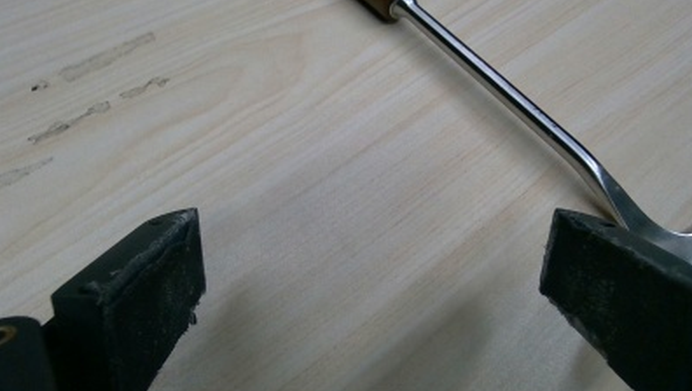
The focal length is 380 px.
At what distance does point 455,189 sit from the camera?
0.132 m

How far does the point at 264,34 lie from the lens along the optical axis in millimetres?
164

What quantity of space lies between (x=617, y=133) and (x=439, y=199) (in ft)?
0.259

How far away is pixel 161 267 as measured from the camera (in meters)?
0.072

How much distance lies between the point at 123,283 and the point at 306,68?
116 mm

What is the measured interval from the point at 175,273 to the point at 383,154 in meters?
0.083

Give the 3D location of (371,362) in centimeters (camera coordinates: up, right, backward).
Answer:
(-4.7, 0.7, -10.6)

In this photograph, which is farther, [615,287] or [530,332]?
[530,332]

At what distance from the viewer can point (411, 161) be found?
0.137 meters

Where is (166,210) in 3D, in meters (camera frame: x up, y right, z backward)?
(-0.005, -0.059, -0.124)

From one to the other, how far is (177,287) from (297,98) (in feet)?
0.299

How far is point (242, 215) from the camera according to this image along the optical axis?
0.124 meters

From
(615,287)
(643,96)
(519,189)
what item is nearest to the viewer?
(615,287)

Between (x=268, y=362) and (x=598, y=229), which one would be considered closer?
(x=598, y=229)

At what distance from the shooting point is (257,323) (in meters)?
0.109

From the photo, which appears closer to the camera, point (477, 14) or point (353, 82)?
point (353, 82)

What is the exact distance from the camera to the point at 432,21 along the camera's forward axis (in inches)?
6.25

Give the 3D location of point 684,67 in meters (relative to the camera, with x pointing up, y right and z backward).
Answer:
(0.055, 0.145, -0.166)

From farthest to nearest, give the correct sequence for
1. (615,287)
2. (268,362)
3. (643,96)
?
(643,96)
(268,362)
(615,287)

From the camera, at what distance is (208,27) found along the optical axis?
0.165m

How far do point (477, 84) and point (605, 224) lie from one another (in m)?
0.092

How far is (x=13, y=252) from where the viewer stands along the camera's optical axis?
4.51 inches

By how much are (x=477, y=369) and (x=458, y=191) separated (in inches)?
2.23
